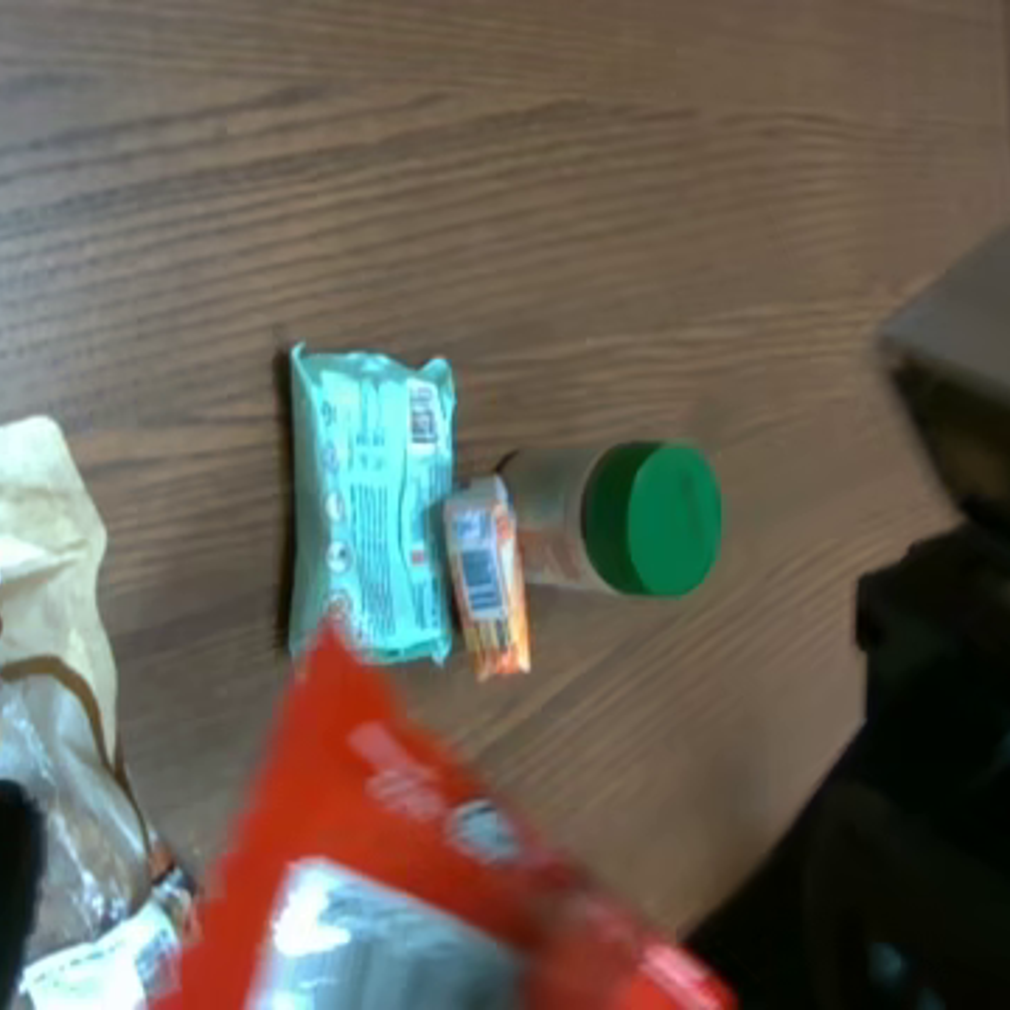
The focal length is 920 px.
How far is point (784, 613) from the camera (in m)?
0.59
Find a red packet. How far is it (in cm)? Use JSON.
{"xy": [396, 899], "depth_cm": 7.7}
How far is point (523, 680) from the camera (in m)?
0.45
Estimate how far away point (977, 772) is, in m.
0.13
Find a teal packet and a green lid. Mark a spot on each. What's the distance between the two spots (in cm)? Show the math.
Teal packet: at (371, 405), depth ≈ 36.5 cm
Green lid: at (652, 509), depth ≈ 37.1 cm
Offset across the image ≈ 12.1 cm
Depth offset = 37.1 - 36.5 = 0.6 cm
Total distance = √(offset across the image² + depth offset²) = √(12.1² + 0.6²) = 12.1 cm
